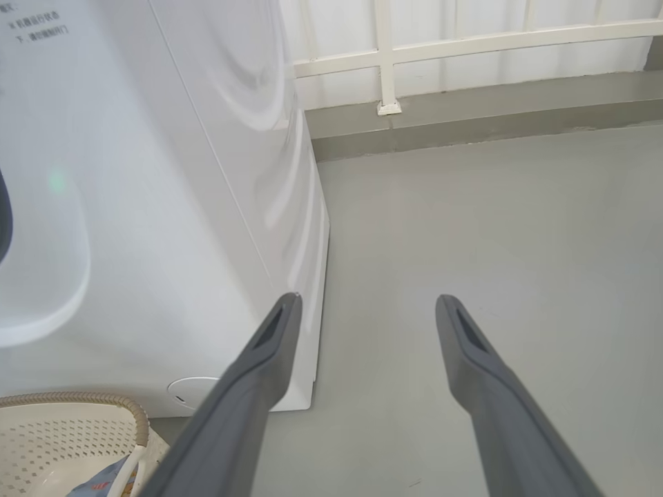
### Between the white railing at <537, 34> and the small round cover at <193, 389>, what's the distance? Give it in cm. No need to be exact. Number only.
109

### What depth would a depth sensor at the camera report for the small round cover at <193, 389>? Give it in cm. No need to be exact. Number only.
41

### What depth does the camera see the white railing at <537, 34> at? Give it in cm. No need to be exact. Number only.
83

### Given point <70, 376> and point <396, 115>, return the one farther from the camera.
point <396, 115>

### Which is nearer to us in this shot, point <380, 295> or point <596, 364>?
point <596, 364>

